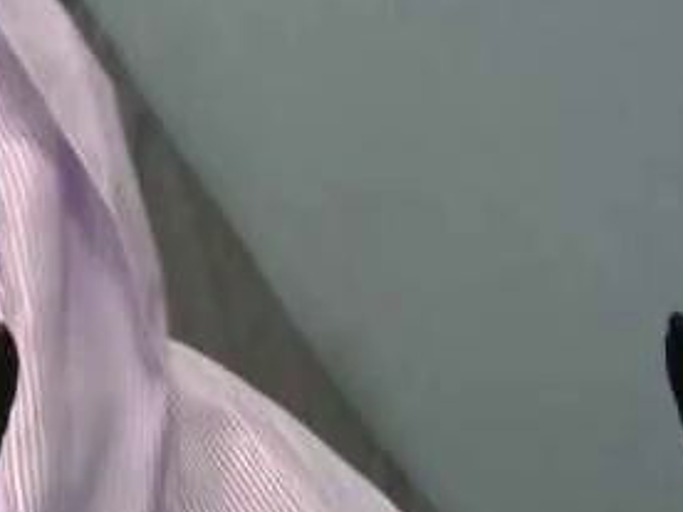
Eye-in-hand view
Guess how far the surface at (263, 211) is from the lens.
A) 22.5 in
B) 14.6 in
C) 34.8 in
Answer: A
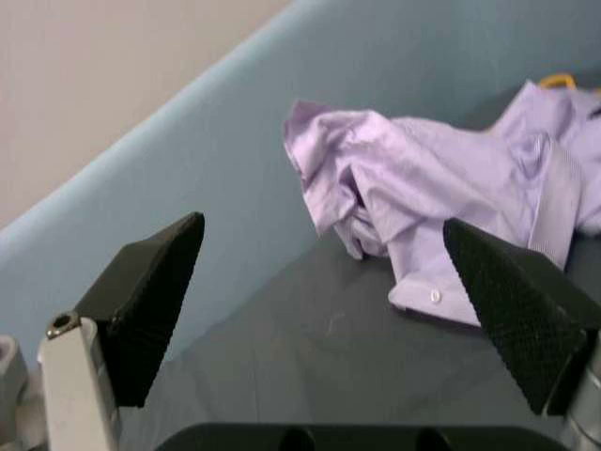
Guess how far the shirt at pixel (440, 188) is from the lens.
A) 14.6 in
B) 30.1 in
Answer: A
